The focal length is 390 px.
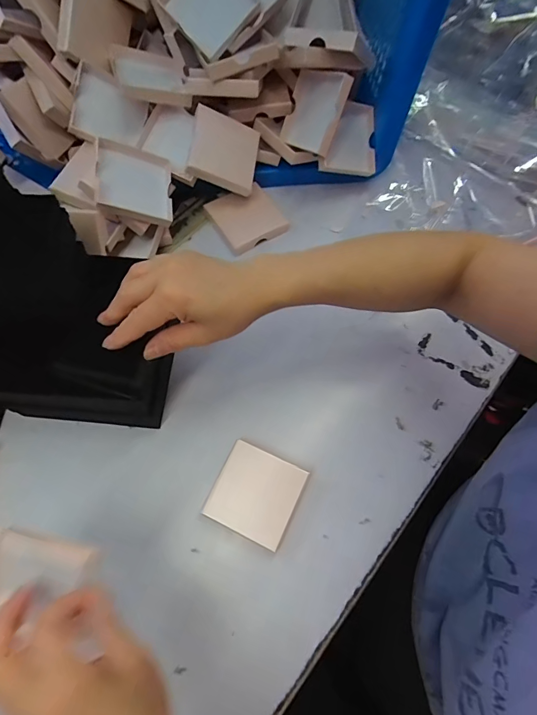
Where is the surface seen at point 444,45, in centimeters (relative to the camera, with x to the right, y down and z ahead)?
(25.4, -45.0, 56.3)

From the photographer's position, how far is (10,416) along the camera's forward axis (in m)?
0.402

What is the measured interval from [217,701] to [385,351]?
0.365 metres

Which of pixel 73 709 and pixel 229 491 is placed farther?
pixel 229 491

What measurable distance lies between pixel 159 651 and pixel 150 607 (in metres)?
0.035

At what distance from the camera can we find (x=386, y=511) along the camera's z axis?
38.1 cm

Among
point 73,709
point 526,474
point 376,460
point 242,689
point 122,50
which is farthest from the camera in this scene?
point 122,50

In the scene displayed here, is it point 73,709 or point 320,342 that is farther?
point 320,342

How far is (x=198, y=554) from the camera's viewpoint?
14.38 inches

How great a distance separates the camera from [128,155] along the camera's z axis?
42.8cm

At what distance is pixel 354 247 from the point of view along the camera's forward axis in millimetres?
327

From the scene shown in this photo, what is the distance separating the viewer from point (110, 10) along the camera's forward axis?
0.432 metres

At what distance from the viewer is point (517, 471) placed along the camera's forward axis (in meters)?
0.248

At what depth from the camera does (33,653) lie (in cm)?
21.4

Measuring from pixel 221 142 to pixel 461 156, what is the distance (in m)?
0.317

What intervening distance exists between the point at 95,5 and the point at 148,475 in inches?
19.58

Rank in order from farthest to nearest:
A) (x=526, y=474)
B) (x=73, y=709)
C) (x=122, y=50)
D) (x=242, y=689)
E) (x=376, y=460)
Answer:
(x=122, y=50)
(x=376, y=460)
(x=242, y=689)
(x=526, y=474)
(x=73, y=709)

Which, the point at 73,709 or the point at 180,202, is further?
the point at 180,202

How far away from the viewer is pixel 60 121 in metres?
0.460

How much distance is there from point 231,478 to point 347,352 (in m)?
0.194

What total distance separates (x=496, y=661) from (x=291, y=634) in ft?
0.606

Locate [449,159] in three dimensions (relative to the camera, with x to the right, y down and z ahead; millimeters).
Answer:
(237, -259, 512)

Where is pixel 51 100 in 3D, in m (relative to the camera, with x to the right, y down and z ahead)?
(-0.249, -0.296, 0.449)
